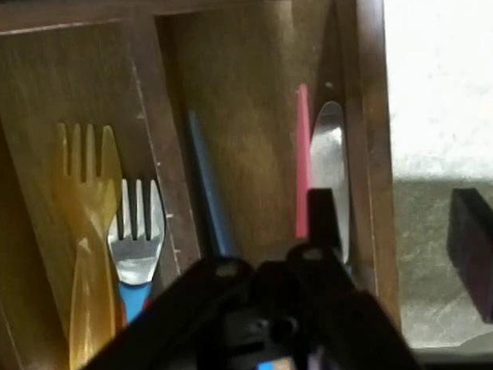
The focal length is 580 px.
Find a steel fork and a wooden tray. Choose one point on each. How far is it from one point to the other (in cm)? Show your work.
Steel fork: pixel (137, 256), depth: about 24.5 cm
Wooden tray: pixel (370, 40), depth: about 18.0 cm
Difference across the image: about 11.9 cm
Depth difference = 24.5 - 18.0 = 6.5 cm
Total distance = sqrt(difference across the image^2 + depth difference^2) = sqrt(11.9^2 + 6.5^2) = 13.6 cm
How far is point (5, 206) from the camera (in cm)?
21.7
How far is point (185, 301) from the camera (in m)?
0.108
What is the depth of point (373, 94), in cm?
18.7
